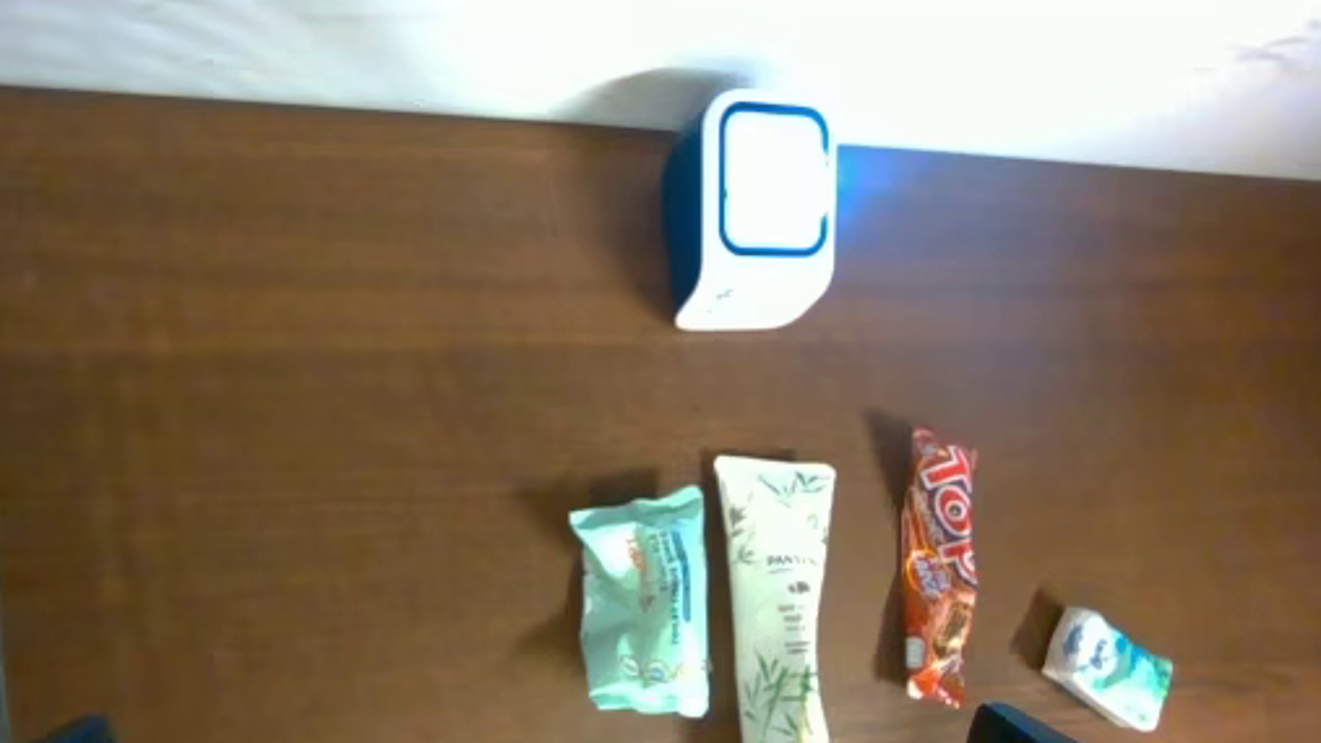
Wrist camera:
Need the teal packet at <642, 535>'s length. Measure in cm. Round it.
11 centimeters.

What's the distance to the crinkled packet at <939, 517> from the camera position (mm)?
543 millimeters.

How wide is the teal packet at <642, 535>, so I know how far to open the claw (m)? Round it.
0.07 meters.

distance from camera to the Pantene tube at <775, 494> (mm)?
513 millimeters.

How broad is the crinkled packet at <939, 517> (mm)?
43 millimeters.

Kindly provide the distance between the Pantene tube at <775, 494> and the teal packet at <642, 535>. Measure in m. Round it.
0.10 meters.

